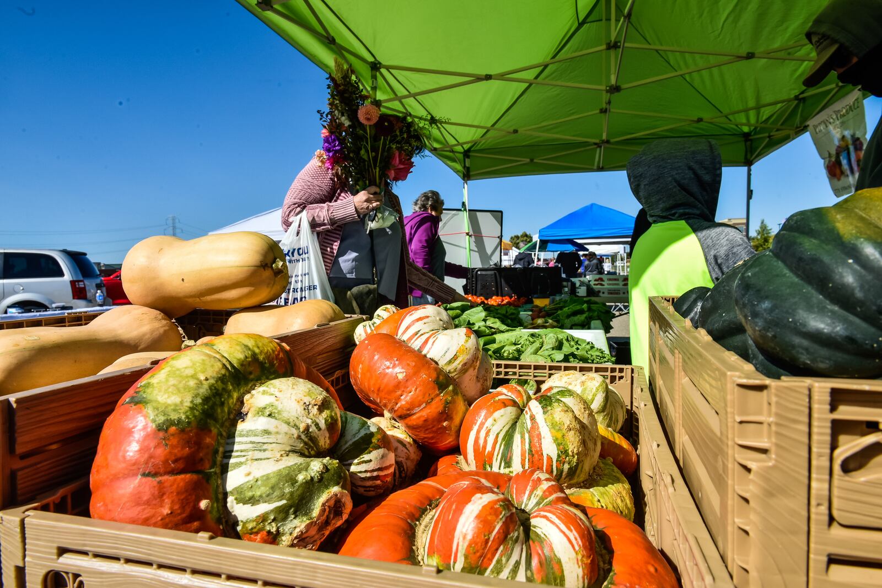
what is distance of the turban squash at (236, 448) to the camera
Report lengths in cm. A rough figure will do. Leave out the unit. 49
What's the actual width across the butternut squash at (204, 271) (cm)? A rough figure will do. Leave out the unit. 13
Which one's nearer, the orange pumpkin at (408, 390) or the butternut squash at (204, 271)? orange pumpkin
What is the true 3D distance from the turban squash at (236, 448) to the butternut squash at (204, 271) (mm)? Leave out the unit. 558
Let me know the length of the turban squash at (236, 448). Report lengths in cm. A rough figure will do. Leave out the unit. 26
